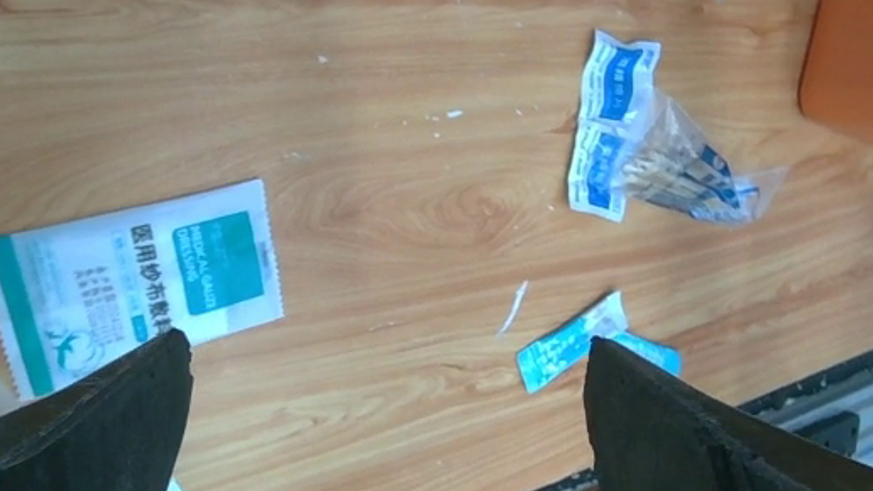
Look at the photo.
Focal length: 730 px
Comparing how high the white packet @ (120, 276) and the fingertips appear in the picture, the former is higher.
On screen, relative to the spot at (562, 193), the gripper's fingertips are lower.
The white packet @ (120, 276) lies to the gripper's left.
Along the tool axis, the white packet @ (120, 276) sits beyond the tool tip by 0.085 m.
